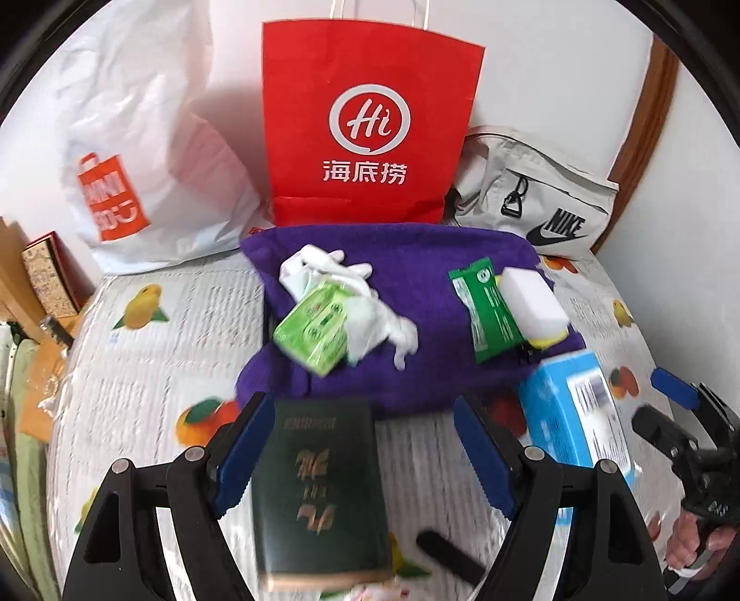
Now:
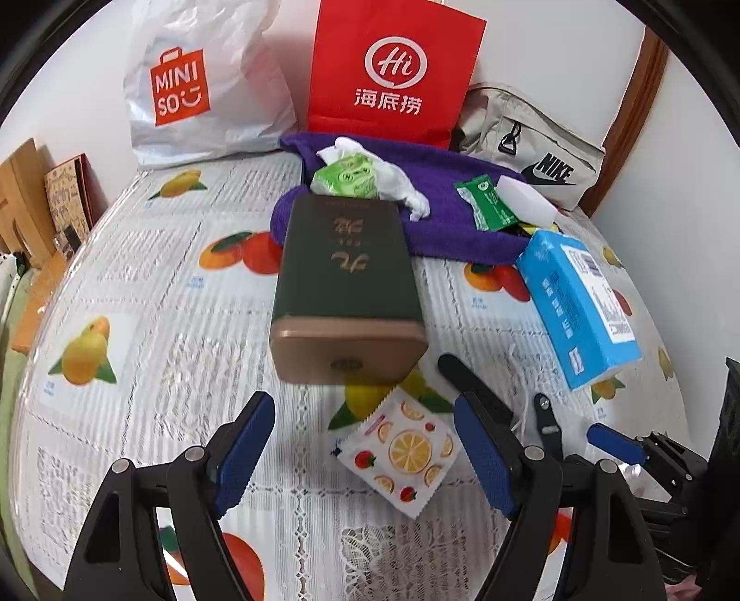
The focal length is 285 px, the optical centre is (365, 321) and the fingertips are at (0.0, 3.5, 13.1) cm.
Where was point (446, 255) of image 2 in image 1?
[435, 400]
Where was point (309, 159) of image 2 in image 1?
[271, 290]
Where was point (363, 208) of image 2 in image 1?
[328, 428]
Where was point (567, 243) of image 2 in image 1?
[575, 370]
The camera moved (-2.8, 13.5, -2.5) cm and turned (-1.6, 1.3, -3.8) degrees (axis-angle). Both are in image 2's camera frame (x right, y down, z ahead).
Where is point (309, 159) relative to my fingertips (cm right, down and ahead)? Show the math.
In image 1: (271, 290)
Lens distortion: too large to triangulate
Depth by eye ≈ 27.3 cm
Right of the camera ≈ -6.1 cm
Down from the camera ≈ -17.8 cm
Offset = (right, down, depth) − fingertips = (-6.1, -17.8, 27.3) − (0.0, 3.5, 13.1) = (-6.1, -21.3, 14.2) cm
Between the fingers? no
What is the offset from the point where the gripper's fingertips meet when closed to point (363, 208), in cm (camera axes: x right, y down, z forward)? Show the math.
In image 1: (328, 428)
Lens distortion: small
Without the rotation = (328, 428) rotated by (1.6, -1.3, 3.8) degrees = (315, 416)
Disparity in y = 416 − 208 = 208 px
Pixels from centre = 416 − 321 = 95 px
Depth = (focal length × move down − pixels from centre × move ahead) ÷ disparity = (285 × 13.5 − 95 × (-2.5)) ÷ 208 = (3847.5 − (-237.5)) ÷ 208 = 4085 ÷ 208 = 19.6 cm
Right of the camera ≈ -0.2 cm
Down from the camera ≈ -8.2 cm
Offset = (right, down, depth) − fingertips = (-0.2, -8.2, 19.6) − (0.0, 3.5, 13.1) = (-0.2, -11.7, 6.5) cm
Between the fingers? no
